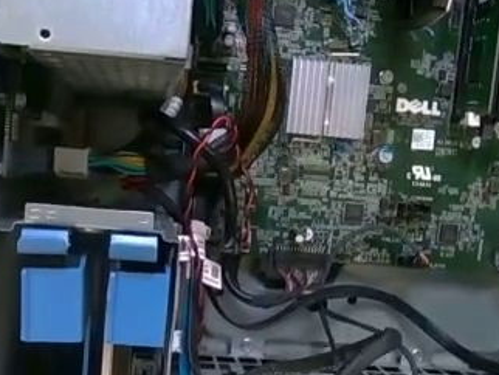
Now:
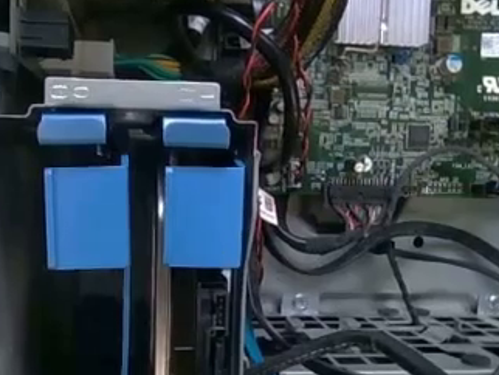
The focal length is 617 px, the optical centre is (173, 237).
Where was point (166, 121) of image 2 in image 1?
[113, 238]
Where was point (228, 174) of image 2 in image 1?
[157, 279]
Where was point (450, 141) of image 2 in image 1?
[380, 219]
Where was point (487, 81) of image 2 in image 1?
[416, 169]
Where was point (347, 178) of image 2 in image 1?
[291, 246]
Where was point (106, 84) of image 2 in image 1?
[69, 210]
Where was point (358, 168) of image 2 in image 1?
[299, 238]
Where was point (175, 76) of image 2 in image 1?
[140, 172]
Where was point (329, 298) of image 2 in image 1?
[272, 342]
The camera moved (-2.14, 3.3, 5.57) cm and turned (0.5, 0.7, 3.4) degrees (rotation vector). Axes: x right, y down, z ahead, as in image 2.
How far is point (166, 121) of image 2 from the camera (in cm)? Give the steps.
Match in image 1: (113, 238)
Lens distortion: small
Corrected for the turn = (113, 238) rotated by (-0.5, -0.7, -3.4) degrees = (106, 247)
Shift in y = 247 − 121 = 126 px
Pixels from centre = 247 − 237 = 10 px
Depth = (focal length × move down − pixels from centre × move ahead) ÷ shift = (617 × 3.3 − 10 × 5.57) ÷ 126 = (2036.1 − 55.7) ÷ 126 = 1980.4 ÷ 126 = 15.7 cm
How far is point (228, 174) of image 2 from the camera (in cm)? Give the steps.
Match in image 1: (157, 279)
Lens distortion: small
Corrected for the turn = (157, 279) rotated by (-0.5, -0.7, -3.4) degrees = (152, 286)
Shift in y = 286 − 174 = 112 px
Pixels from centre = 286 − 237 = 49 px
Depth = (focal length × move down − pixels from centre × move ahead) ÷ shift = (617 × 3.3 − 49 × 5.57) ÷ 112 = (2036.1 − 272.93) ÷ 112 = 1763.17 ÷ 112 = 15.7 cm
